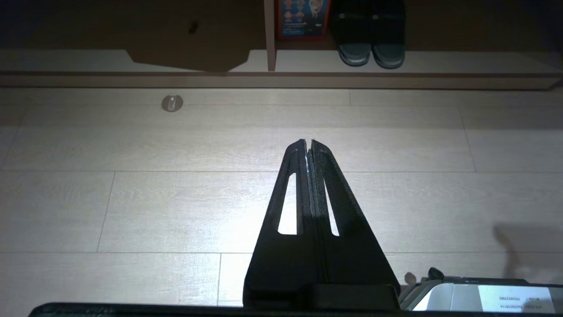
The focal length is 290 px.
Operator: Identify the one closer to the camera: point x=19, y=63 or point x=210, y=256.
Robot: point x=210, y=256
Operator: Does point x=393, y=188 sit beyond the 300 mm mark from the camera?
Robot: yes
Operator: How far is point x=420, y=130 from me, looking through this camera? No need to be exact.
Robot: 769 mm
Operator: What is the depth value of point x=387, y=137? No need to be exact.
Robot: 760 mm
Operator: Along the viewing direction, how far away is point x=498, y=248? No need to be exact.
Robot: 660 mm
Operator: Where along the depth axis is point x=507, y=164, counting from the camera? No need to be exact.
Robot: 736 mm
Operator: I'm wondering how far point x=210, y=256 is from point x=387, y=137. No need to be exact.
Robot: 534 mm
